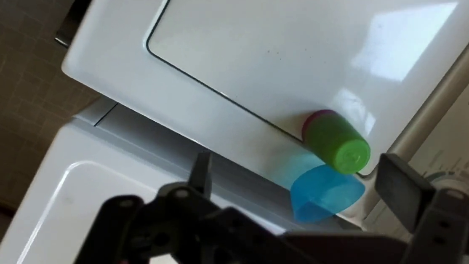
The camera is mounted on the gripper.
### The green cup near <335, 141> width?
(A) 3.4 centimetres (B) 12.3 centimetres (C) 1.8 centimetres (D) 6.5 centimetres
D

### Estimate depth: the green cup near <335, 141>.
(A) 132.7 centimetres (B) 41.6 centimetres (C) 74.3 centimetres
B

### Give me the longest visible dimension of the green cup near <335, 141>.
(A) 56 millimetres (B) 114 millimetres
B

